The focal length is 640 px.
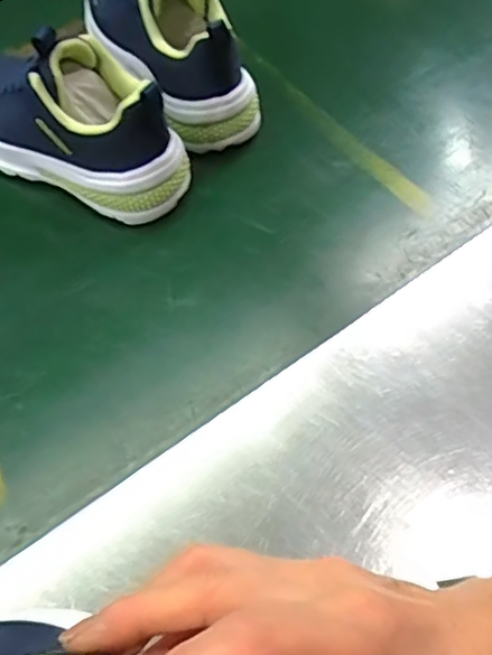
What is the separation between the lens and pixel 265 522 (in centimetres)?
32.1

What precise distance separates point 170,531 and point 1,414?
141mm

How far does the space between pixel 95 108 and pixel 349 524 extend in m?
0.316

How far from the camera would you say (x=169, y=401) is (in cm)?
39.1

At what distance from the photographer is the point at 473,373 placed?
0.363m

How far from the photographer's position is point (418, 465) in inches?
13.25

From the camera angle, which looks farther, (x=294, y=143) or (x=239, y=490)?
(x=294, y=143)

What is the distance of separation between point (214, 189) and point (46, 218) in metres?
0.124

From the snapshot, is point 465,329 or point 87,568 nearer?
point 87,568

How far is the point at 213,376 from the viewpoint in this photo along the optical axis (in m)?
0.399

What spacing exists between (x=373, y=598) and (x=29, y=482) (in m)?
0.235

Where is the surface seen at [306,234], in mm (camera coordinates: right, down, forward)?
(43, -67, 459)

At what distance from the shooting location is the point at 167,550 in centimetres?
31.4

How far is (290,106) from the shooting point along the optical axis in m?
0.519

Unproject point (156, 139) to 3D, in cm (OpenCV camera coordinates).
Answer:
(-5.7, -12.1, 41.6)

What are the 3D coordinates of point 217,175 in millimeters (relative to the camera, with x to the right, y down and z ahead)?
(-21, -116, 491)

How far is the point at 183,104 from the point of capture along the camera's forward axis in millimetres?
465

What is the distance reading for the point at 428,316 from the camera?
385 millimetres

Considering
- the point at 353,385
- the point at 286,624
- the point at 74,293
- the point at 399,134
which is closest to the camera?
the point at 286,624

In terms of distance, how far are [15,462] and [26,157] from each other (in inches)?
8.70

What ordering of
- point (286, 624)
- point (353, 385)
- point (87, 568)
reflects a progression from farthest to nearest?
point (353, 385) → point (87, 568) → point (286, 624)

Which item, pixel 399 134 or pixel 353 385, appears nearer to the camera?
pixel 353 385

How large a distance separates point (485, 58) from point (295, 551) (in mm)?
459
